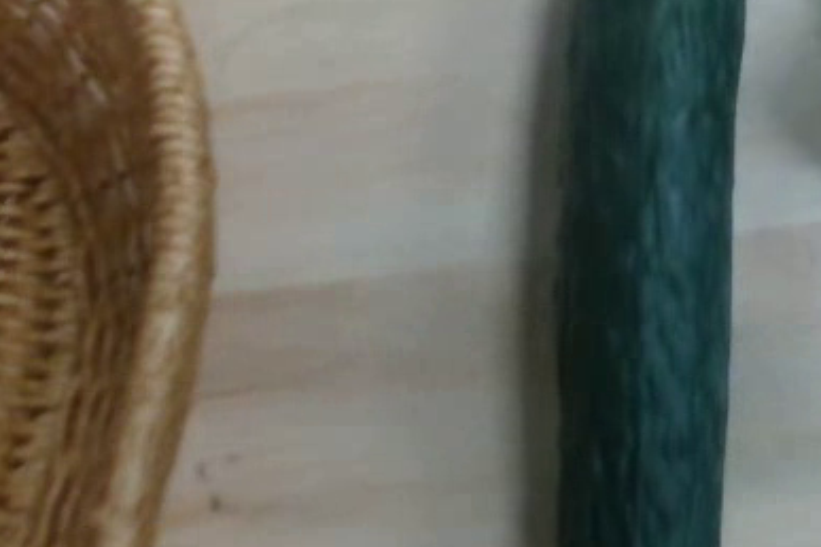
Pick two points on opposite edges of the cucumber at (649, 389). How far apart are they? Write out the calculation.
Actual span ≈ 3.4 cm
Edge pixels: (561, 388), (727, 390)
Apparent span = √((727 - 561)² + (390 - 388)²) = 166 px
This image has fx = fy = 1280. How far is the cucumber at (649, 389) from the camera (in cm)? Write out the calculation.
Distance = focal length · actual span / apparent span = 1280 · 3.4 / 166 = 26.2 cm
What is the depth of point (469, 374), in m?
0.29
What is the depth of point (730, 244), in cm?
27.2
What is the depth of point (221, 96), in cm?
30.6
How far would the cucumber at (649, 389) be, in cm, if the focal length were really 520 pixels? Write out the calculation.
Distance = focal length · actual span / apparent span = 520 · 3.4 / 166 = 10.7 cm
